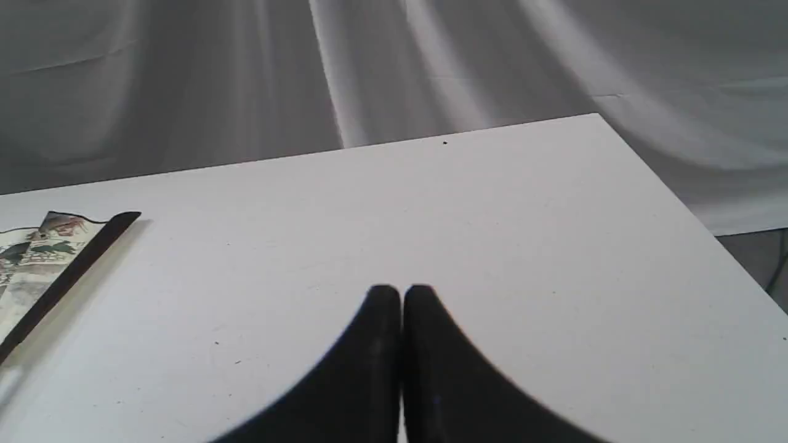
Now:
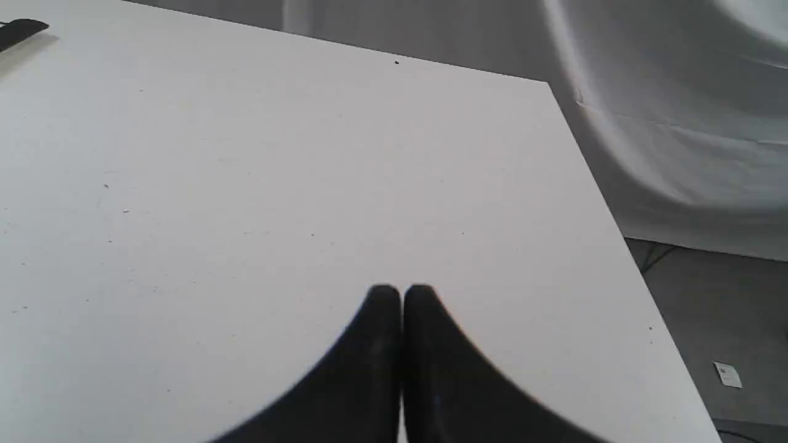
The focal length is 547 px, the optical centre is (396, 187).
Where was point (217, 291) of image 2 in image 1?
hidden
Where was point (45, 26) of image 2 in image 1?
[138, 213]
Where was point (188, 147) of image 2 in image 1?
[276, 283]
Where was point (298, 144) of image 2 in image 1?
[371, 250]
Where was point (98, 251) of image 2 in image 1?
[220, 404]
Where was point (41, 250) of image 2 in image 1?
[173, 417]
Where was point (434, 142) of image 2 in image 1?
[497, 208]
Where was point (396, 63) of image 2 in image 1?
[444, 143]
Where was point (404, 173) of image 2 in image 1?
[476, 248]
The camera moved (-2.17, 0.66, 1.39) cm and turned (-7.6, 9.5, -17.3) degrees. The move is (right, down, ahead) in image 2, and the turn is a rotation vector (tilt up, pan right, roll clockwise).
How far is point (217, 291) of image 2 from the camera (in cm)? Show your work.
In image 1: hidden, so can't triangulate
Depth ≈ 28.6 cm
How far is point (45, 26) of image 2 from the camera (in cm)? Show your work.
In image 1: (138, 213)
Lens distortion: small
With the camera's turn undone = (138, 213) rotated by (7.6, -9.5, 17.3) degrees = (30, 38)
Disparity in x = 30 − 45 = -15 px
Pixels from centre = 30 − 396 = -366 px
Depth = (focal length × move right − pixels from centre × move ahead) / disparity = (547 × (-2.17) − (-366) × 1.39) / (-15) = (-1186.99 − (-508.74)) / (-15) = -678.25 / (-15) = 45.2 cm
